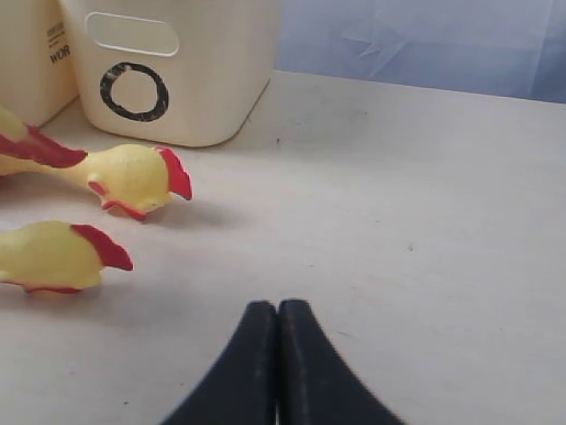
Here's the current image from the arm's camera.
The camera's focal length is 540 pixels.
### Distance, the surface at 419,308 to the surface at 241,99?
26.2 cm.

### Is the surface at 241,99 more in the foreground than the surface at 434,290?
No.

### Say how far the surface at 462,398 is from the surface at 364,296.
8.8 cm.

### I want the depth gap: how far behind the surface at 256,281 is the surface at 15,71?
8.8 cm.

### What's the depth to the surface at 462,398?
31.6 cm.

### How much distance separates the camera from the surface at 419,308?
36.9 cm.

### From this vantage point, how far off is the surface at 364,296?
37.3 cm.

